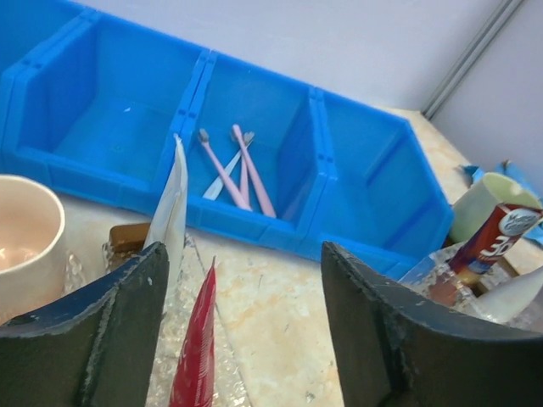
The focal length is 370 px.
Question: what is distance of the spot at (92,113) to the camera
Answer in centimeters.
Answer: 47.5 cm

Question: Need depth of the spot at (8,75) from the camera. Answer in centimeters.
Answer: 30.3 cm

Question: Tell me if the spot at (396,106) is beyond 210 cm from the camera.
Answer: No

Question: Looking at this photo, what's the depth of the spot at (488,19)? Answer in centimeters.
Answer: 83.3 cm

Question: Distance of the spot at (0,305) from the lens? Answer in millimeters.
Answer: 232 mm

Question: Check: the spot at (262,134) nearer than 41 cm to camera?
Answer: No

